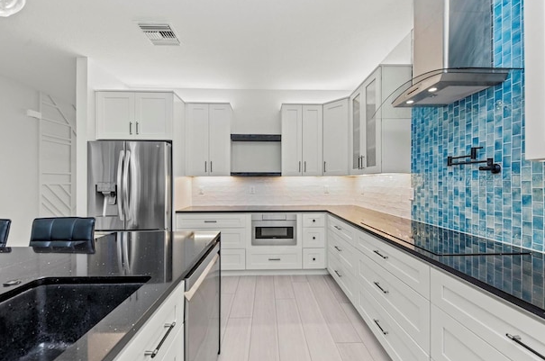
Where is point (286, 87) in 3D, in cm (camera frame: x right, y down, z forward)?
(23, -146, 421)

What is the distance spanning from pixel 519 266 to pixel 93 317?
5.72ft

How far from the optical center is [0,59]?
131 inches

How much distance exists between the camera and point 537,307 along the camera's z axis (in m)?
0.79

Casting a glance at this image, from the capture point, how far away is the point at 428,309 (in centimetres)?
137

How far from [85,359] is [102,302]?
51 centimetres

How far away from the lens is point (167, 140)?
3.42 m

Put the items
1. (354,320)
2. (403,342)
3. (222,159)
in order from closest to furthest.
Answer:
1. (403,342)
2. (354,320)
3. (222,159)

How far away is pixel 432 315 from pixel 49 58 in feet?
14.8

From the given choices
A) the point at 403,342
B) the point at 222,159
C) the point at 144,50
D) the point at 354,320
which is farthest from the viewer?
the point at 222,159

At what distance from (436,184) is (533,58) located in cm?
134

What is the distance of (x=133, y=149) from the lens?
3206 millimetres

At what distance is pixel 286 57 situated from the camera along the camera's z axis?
10.4 feet

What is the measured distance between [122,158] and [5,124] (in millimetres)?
2326

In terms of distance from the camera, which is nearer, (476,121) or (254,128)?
(476,121)

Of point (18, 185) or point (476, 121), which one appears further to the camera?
point (18, 185)

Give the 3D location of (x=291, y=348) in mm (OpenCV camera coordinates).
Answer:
(146, 1310, 2087)

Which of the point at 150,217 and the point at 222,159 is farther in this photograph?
the point at 222,159

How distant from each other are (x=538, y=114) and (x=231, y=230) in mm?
3170

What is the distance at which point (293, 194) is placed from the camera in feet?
14.2

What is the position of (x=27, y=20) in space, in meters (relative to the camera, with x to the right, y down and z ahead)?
(-2.27, -1.48, 2.47)

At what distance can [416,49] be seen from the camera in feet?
6.68

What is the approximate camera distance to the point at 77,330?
945mm
